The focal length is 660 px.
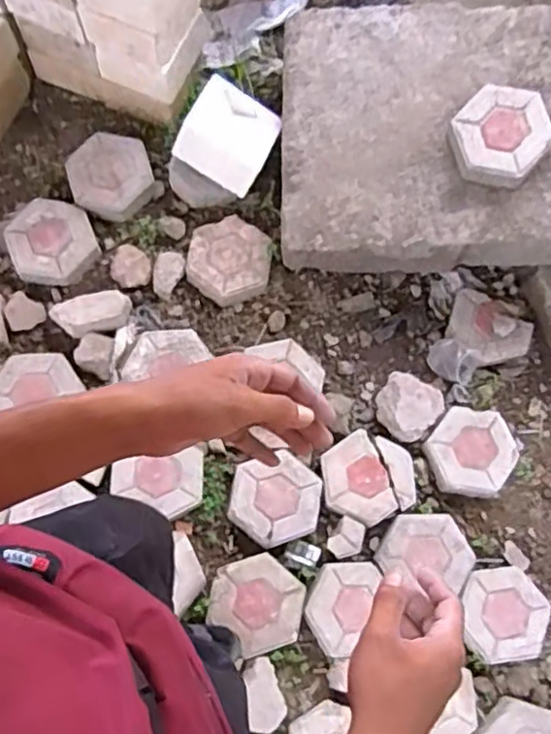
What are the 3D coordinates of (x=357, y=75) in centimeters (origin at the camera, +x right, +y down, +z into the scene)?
(19.2, -67.2, 163.5)

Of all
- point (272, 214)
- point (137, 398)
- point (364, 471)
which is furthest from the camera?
point (272, 214)

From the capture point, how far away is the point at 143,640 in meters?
0.460

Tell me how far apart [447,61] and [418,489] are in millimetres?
992

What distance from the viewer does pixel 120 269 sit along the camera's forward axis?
1.636 m

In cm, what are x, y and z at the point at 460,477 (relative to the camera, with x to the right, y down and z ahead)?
(41.7, 25.7, 146.8)

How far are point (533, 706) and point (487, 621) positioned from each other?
210mm

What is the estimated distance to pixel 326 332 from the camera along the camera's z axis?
1652 mm

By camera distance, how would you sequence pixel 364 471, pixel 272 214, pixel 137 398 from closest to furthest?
1. pixel 137 398
2. pixel 364 471
3. pixel 272 214

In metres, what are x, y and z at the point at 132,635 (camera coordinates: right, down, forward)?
(-0.104, 0.198, 0.460)

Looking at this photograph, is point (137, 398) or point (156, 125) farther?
point (156, 125)

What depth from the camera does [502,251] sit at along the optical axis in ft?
5.102

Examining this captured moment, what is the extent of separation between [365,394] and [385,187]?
1.572ft

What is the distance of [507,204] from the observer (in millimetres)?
1531

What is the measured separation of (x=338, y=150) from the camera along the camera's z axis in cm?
159.1

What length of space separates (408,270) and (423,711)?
1.319m

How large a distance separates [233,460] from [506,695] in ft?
2.623

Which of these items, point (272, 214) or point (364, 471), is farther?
point (272, 214)

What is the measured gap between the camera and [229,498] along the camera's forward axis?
1468 millimetres

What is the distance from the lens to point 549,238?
149.0cm

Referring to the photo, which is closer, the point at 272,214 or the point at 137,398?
the point at 137,398

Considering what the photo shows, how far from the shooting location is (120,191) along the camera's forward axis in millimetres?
1674

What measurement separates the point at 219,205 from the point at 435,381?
69.9 cm
